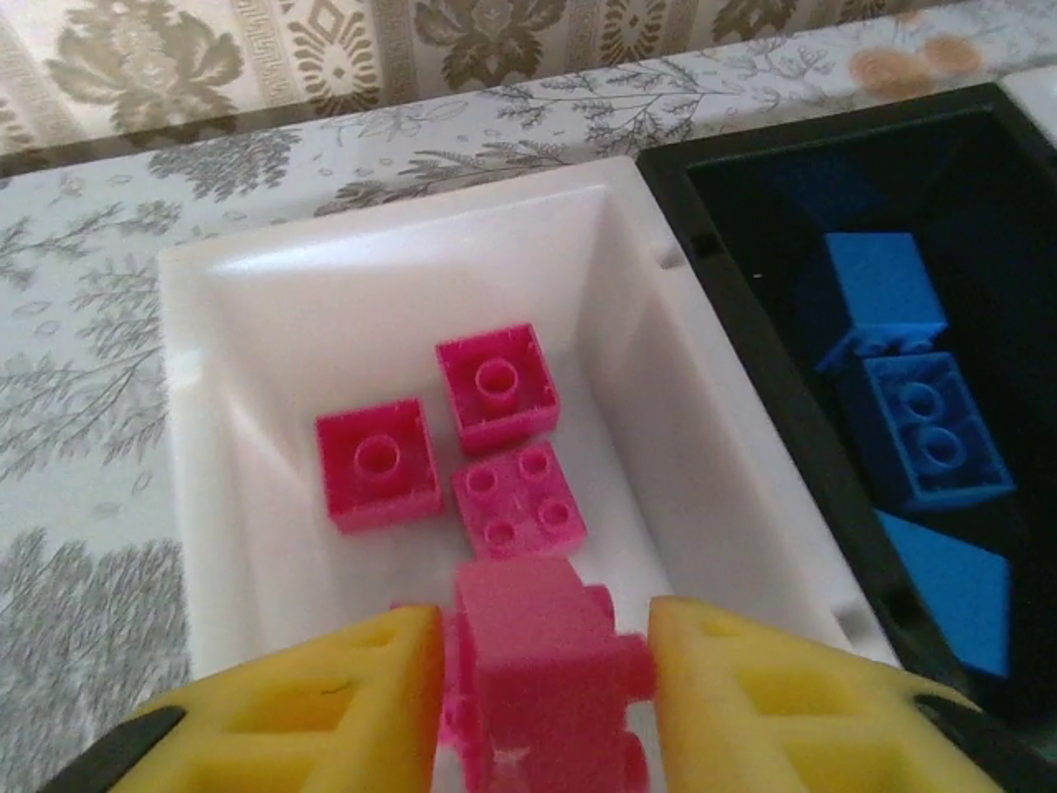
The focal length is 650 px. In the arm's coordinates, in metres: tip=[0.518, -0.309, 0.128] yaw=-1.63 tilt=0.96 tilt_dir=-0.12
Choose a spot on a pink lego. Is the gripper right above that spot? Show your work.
Pink lego: at (537, 653)
Where the gripper would land: (546, 632)
Error right in the image ≈ -0.002 m
Error up in the image ≈ -0.005 m
Image right, in the arm's axes = (cos(yaw), sin(yaw)) = (cos(-1.63), sin(-1.63)) = (-0.059, -0.998)
Image up, in the arm's axes = (-sin(yaw), cos(yaw)) = (0.998, -0.059)
Move = error right × image right + error up × image up = -0.002 × (-0.059, -0.998) + (-0.005) × (0.998, -0.059) = (-0.005, 0.002) m
New position = tip + move = (0.518, -0.309) + (-0.005, 0.002) = (0.513, -0.307) m
Length of the move = √((-0.005)² + 0.002²) = 0.005 m
Lined up (within 0.02 m)? 0.005 < 0.02, so yes
